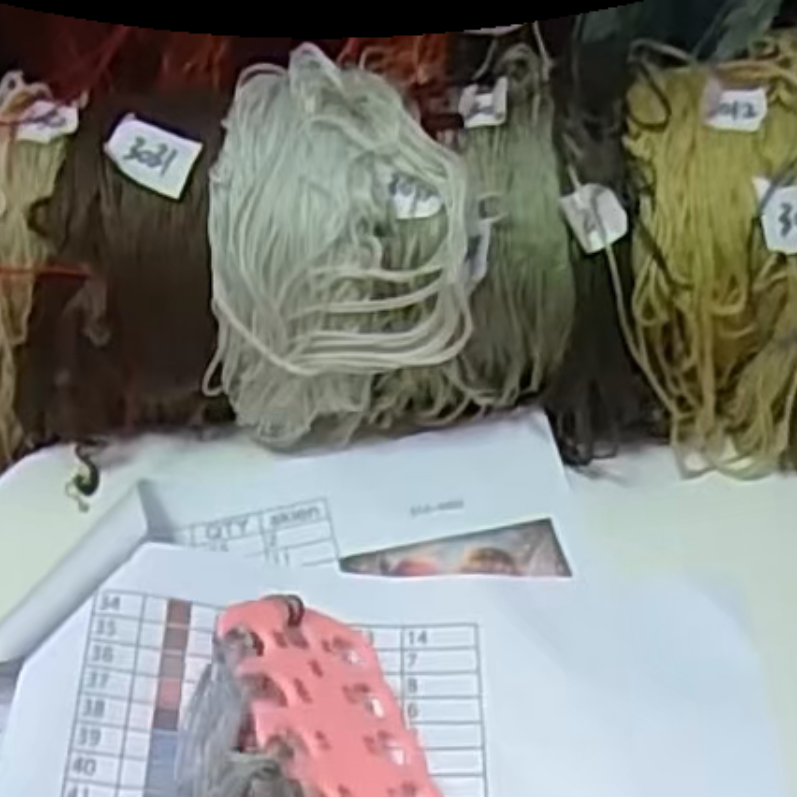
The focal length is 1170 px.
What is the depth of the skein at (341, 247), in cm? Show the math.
Opposite edges: (308, 42), (303, 439)
True size ≈ 12.7 cm
Size in the image = √((308 − 303)² + (439 − 42)²) = 397 px
Distance = focal length × true size ÷ size in the image = 1170 × 12.7 ÷ 397 = 37.4 cm
